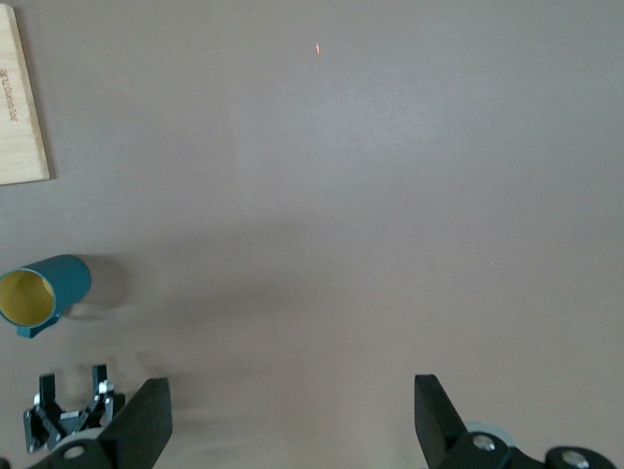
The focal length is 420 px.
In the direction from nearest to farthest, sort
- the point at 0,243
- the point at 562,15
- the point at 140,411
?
the point at 140,411 < the point at 562,15 < the point at 0,243

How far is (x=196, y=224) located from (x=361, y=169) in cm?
25.9

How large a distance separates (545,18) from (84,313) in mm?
810

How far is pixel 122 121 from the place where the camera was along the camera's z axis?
603 mm

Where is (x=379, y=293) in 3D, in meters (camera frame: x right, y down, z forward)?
(0.104, 0.090, 0.637)

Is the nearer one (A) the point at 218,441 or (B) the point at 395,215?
(B) the point at 395,215

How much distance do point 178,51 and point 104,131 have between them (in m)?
0.158

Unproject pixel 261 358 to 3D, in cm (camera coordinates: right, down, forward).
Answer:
(-7.9, 19.5, 65.3)

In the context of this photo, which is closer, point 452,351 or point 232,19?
point 232,19

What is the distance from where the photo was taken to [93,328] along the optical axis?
65.1 cm

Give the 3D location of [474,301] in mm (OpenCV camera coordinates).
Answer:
(251, 104, 638)

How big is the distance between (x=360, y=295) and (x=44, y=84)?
55.2 cm

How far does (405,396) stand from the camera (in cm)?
66.1

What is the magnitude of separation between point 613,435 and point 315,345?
516 mm

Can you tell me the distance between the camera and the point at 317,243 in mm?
626

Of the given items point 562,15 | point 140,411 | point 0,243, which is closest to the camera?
point 140,411

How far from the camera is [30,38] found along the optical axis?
0.587 metres

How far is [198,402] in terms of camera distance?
665 millimetres

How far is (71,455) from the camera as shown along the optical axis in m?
0.104

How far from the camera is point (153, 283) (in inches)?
25.14

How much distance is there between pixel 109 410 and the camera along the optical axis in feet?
1.937

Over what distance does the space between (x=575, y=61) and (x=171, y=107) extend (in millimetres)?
585
